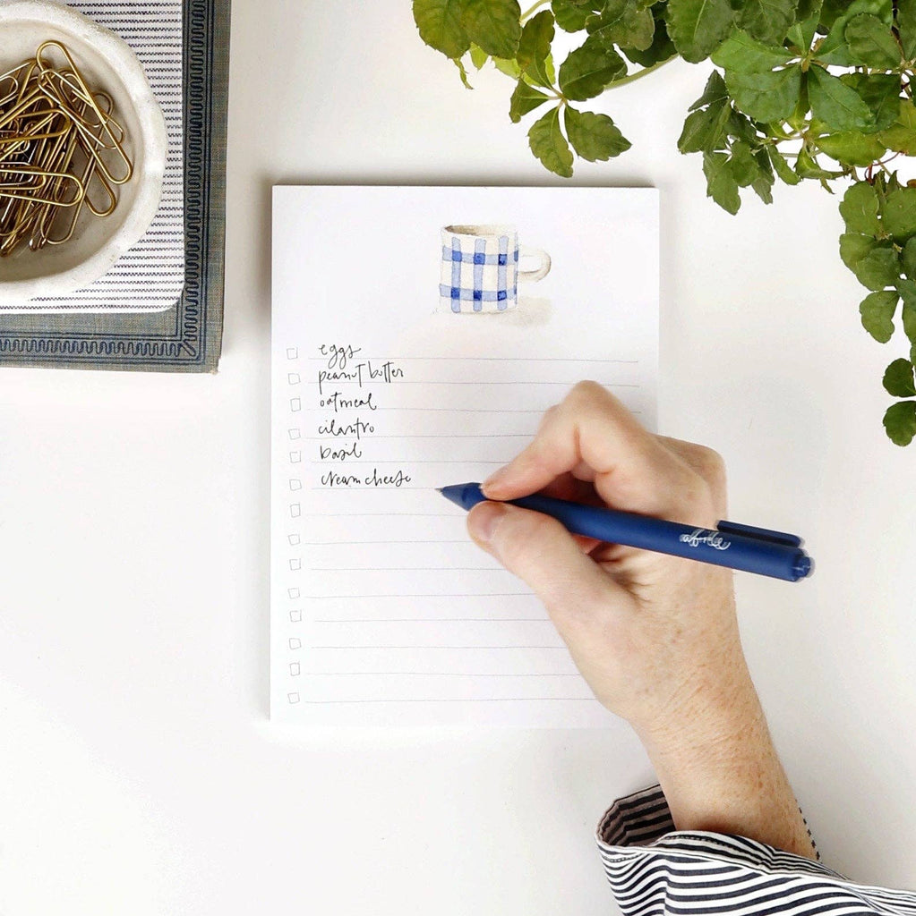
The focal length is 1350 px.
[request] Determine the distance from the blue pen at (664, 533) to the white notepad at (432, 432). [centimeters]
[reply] Roughly 10.9 centimeters.
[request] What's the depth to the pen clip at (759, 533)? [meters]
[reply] 0.417 meters or so.
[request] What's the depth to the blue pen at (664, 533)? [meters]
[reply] 0.408 meters, roughly.
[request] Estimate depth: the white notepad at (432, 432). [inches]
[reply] 19.0 inches from the camera.
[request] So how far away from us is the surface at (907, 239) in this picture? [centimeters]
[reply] Depth: 36.7 centimeters.
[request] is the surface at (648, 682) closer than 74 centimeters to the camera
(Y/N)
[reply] Y.
